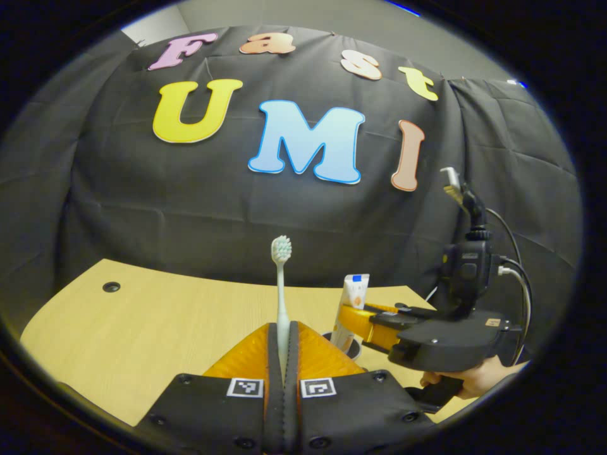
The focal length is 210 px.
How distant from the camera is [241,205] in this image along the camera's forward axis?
663 millimetres

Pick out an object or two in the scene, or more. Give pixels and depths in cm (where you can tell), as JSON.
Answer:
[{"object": "white cup", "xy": [356, 347]}, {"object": "white toothpaste tube", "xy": [353, 292]}, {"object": "white toothbrush", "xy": [281, 284]}, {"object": "light wooden desk", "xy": [150, 328], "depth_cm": 29.1}]

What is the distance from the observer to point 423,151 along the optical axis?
29.53 inches

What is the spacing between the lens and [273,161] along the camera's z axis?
0.653m

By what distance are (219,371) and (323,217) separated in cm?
68.2

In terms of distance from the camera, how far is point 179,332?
320 mm

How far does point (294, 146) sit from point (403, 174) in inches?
18.17

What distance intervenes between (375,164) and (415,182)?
8.83 inches

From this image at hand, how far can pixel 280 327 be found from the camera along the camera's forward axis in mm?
128

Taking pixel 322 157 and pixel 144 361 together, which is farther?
pixel 322 157

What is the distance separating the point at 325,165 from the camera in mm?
684

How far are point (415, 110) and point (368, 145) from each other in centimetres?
41.1

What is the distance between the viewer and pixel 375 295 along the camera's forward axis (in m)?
0.710

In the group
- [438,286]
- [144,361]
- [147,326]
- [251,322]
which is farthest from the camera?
[438,286]

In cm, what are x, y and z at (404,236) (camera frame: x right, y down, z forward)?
(44.8, 4.0, 81.8)

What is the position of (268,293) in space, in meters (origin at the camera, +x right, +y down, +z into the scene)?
(-0.107, 0.236, 0.599)

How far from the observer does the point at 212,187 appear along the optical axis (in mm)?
630

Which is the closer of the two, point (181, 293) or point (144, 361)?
point (144, 361)
